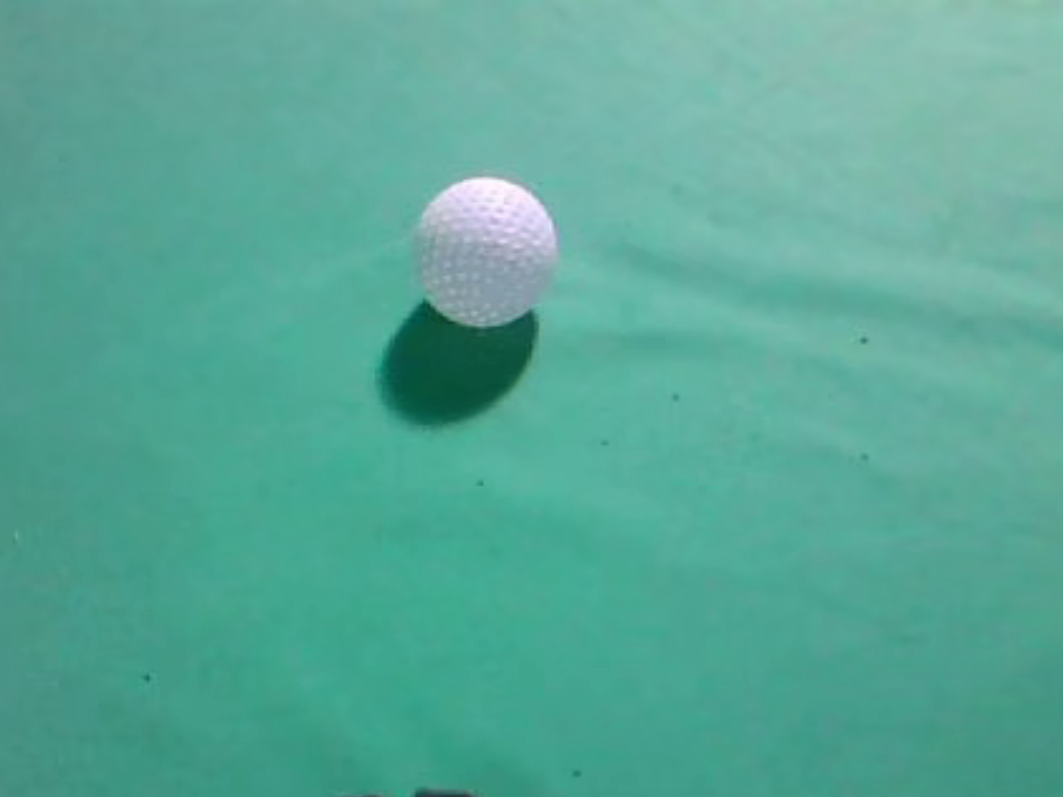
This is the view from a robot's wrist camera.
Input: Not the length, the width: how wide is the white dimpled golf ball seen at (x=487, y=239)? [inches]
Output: 1.4 inches
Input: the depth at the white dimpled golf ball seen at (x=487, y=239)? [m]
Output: 0.327 meters
